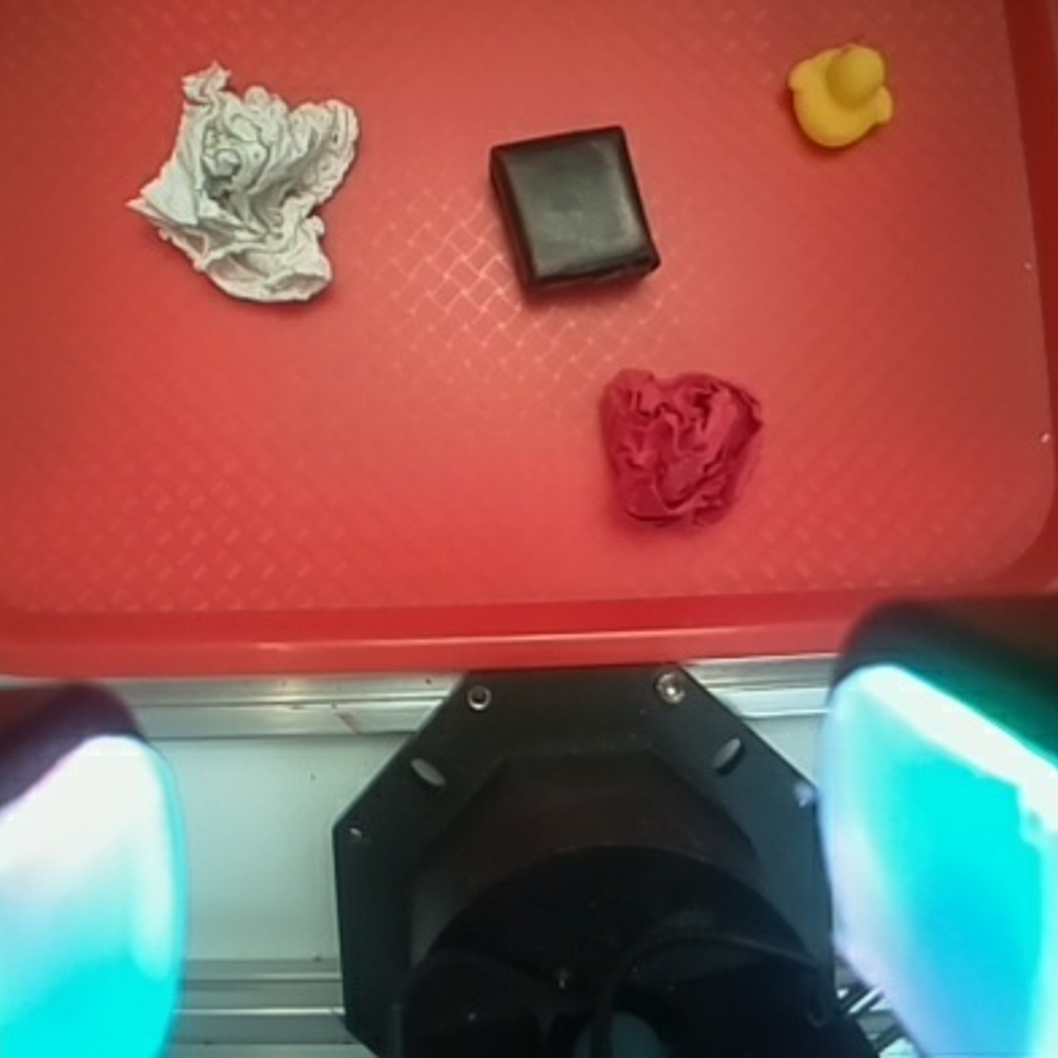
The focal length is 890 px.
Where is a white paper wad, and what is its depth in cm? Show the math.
Position in the image: (246, 182)
Edges: (217, 287), (272, 96)
Span in pixels = sqrt((272 - 217)^2 + (287 - 96)^2) = 199 px
True span: about 6.1 cm
Depth = focal length * true span / span in pixels = 890 * 6.1 / 199 = 27.3 cm
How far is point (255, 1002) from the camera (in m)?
0.263
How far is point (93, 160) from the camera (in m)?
0.280
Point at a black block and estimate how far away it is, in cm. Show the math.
Position in the image: (576, 211)
Edges: (552, 136), (592, 281)
Span in pixels = sqrt((592 - 552)^2 + (281 - 136)^2) = 150 px
True span: about 4.6 cm
Depth = focal length * true span / span in pixels = 890 * 4.6 / 150 = 27.3 cm
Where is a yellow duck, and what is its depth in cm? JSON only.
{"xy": [843, 95], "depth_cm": 27.5}
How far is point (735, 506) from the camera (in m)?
0.282
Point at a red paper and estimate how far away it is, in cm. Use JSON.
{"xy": [681, 441], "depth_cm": 26.3}
